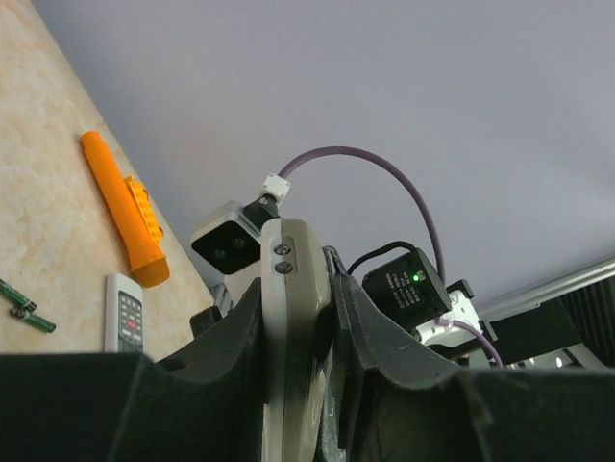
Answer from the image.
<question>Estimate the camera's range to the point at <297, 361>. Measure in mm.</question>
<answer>about 111 millimetres</answer>
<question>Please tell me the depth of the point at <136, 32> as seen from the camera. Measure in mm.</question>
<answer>about 679 millimetres</answer>
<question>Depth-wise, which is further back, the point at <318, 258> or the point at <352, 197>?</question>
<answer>the point at <352, 197></answer>
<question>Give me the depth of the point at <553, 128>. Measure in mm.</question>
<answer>about 752 millimetres</answer>
